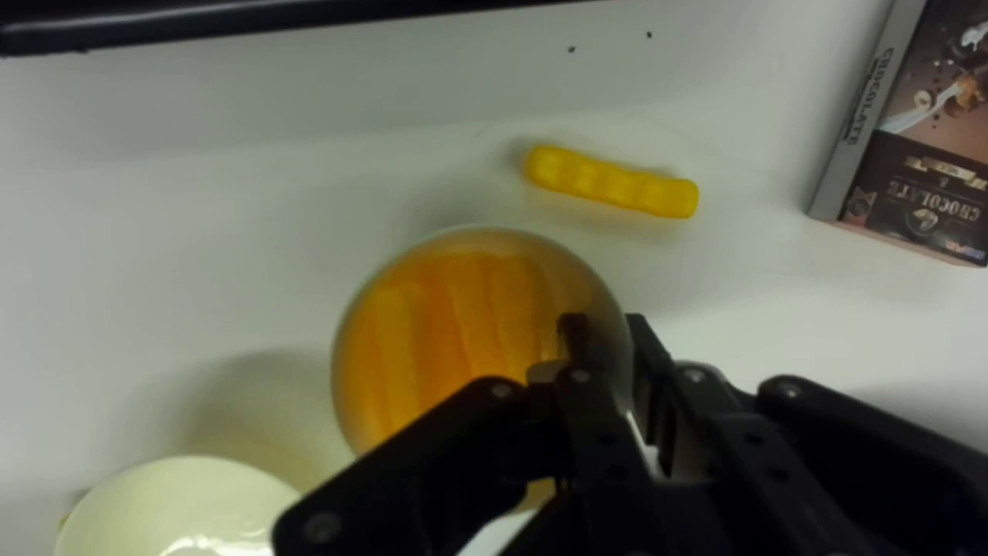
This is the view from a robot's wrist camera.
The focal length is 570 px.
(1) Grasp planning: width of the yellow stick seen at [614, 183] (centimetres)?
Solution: It's about 1.2 centimetres across.
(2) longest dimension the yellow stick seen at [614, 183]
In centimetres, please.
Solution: Estimated 5.3 centimetres.
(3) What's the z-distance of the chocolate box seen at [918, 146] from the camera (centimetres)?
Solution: It's about 15.9 centimetres away.
